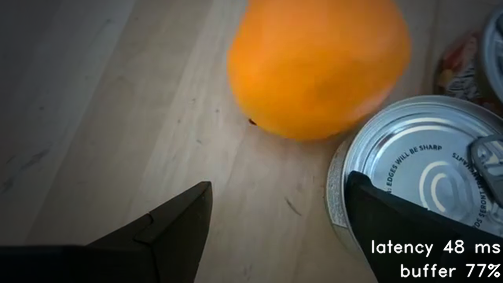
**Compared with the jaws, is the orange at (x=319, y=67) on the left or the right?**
Right

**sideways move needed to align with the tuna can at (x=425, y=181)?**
Right by 6.3 centimetres

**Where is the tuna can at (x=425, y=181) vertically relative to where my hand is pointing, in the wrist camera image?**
Up by 0.4 centimetres

